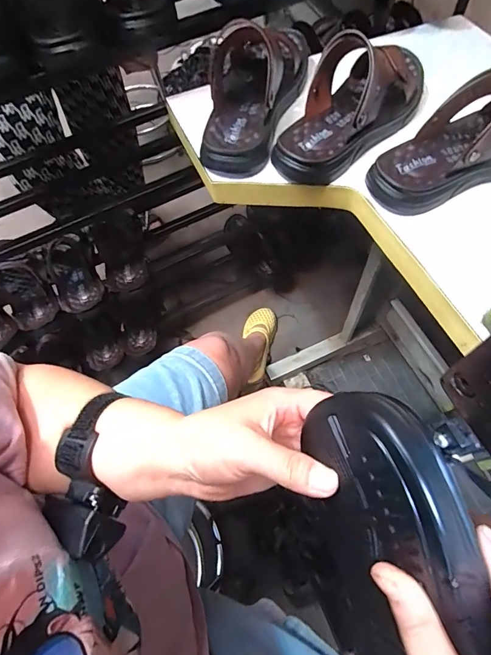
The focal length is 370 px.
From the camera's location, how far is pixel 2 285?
874 mm

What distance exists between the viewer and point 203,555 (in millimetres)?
866

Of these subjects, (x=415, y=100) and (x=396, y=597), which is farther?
(x=415, y=100)

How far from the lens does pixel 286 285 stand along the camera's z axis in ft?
3.935

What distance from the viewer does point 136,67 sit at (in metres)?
1.255

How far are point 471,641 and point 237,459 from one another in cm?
13.3

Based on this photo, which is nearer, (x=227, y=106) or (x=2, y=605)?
(x=2, y=605)

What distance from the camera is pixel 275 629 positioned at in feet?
1.589

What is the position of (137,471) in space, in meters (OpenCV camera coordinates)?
(-0.075, 0.100, 0.262)

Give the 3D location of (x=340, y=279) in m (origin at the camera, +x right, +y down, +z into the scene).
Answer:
(0.306, -0.154, 1.176)

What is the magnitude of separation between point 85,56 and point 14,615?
1.853 feet

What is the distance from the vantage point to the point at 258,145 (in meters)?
0.458

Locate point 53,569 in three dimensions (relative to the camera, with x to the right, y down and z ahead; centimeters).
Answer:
(-12.3, 15.6, 24.5)

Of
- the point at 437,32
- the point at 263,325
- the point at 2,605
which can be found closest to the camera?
the point at 2,605

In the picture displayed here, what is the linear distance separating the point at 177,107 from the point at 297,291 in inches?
28.62

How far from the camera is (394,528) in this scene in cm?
17.6

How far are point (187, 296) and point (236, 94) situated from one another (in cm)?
69.1

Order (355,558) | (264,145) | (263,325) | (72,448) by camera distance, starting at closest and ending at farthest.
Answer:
1. (72,448)
2. (264,145)
3. (355,558)
4. (263,325)

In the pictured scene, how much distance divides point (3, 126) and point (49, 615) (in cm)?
95.0

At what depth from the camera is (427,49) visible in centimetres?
61.1

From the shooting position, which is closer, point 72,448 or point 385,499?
point 385,499

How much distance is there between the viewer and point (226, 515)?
36.55 inches

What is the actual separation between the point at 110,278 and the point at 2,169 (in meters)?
0.278
